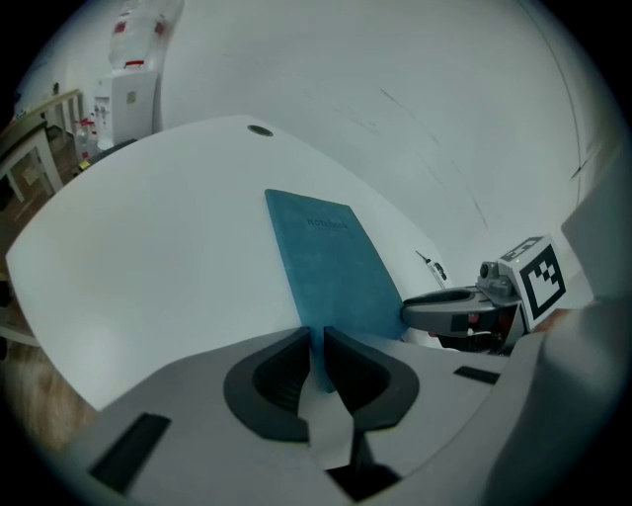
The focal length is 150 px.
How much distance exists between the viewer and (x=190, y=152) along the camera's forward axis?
0.517ft

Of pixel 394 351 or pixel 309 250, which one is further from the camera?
pixel 309 250

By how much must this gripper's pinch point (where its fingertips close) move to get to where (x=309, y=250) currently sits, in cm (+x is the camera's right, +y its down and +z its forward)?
(-1.4, -5.7, 4.1)

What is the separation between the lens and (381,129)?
475 mm

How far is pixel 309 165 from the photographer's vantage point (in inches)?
12.46

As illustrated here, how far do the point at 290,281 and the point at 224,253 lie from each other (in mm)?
65

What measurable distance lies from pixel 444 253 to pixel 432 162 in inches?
25.93

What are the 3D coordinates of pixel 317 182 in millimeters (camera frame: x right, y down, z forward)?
(3, -144, 284)

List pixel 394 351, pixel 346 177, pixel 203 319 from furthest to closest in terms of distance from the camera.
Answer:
1. pixel 346 177
2. pixel 203 319
3. pixel 394 351

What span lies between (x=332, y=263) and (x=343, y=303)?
0.140 ft

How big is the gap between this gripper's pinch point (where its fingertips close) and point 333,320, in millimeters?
21

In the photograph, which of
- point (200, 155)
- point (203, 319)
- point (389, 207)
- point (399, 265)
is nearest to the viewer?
point (203, 319)

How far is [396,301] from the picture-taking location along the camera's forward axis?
17.0cm

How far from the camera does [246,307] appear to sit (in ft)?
0.349

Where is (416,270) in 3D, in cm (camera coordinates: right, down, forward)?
(23.2, 3.8, 30.7)

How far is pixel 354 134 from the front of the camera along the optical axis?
20.06 inches

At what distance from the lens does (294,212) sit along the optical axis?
16.7 cm

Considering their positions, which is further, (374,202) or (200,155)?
(374,202)

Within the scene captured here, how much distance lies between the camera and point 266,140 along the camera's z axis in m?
0.290

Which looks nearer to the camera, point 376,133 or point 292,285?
point 292,285

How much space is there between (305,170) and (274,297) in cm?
27.2

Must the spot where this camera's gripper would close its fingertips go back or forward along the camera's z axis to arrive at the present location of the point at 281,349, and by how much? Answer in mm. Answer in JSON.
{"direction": "back", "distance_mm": 37}

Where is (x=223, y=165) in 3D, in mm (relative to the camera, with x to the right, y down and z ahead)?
(-133, -128, 178)

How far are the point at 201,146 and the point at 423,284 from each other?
50.3 cm

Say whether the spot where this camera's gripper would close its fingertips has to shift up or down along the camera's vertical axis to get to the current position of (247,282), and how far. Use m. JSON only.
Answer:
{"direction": "up", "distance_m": 0.030}

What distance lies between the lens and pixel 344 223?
203 mm

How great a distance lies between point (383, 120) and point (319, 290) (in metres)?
0.697
